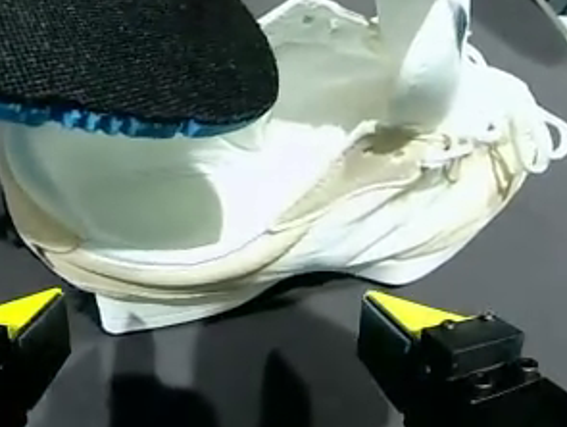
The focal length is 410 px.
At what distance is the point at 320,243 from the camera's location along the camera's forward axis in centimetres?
14.1

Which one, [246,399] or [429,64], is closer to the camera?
[429,64]

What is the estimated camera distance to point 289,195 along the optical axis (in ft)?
0.406

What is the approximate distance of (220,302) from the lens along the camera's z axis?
0.604 feet

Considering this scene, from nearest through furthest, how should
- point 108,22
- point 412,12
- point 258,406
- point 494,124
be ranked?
point 108,22 → point 412,12 → point 494,124 → point 258,406

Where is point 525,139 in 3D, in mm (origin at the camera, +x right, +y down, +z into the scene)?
(119, -31, 171)

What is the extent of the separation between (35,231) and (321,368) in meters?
0.149

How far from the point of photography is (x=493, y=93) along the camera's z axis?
159 millimetres

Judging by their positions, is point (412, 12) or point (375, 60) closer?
point (412, 12)

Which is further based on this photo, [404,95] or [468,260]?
[468,260]

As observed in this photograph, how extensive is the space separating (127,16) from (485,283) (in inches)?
9.35

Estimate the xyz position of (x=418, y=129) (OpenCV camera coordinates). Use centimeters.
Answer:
(4.5, -2.6, 12.7)

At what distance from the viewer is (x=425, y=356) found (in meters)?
0.081

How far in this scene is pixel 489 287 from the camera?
0.227 meters

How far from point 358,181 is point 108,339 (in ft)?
0.482

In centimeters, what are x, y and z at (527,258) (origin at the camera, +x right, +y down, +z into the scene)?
(16.4, 3.6, 23.8)

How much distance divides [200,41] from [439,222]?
14.1 cm

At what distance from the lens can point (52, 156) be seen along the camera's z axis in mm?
108

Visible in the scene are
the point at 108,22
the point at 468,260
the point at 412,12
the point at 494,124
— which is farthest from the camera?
the point at 468,260

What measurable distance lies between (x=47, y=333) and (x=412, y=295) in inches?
7.37

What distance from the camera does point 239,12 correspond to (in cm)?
10.1

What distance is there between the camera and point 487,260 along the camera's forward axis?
233mm

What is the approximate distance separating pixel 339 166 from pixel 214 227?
45 mm
